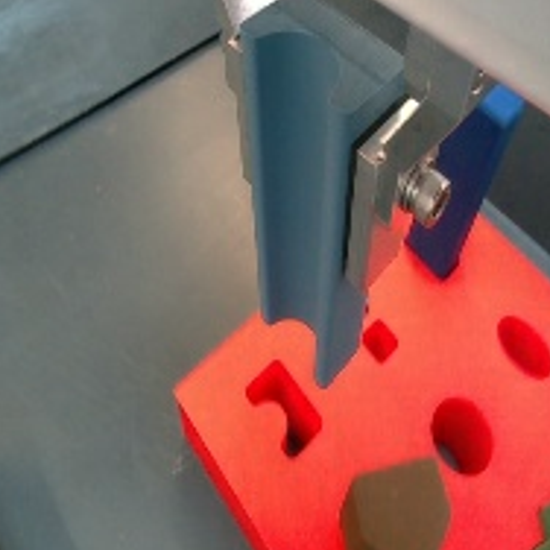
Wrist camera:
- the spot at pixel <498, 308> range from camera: 29.2 centimetres
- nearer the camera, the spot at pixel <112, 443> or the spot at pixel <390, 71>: The spot at pixel <390, 71>
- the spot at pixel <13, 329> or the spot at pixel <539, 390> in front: The spot at pixel <539, 390>
